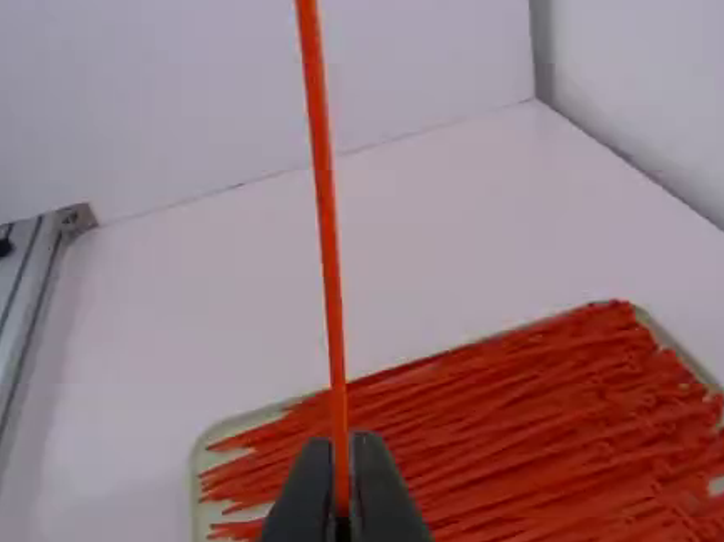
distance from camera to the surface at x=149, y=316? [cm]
About 66.5 cm.

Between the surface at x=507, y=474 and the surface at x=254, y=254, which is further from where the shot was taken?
The more distant is the surface at x=254, y=254.

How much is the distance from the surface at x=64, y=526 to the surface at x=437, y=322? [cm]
It comes to 33.0 cm.

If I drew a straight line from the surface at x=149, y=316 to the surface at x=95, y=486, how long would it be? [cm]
Around 20.2 cm, point to point.

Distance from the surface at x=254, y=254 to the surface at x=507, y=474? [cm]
~38.7 cm

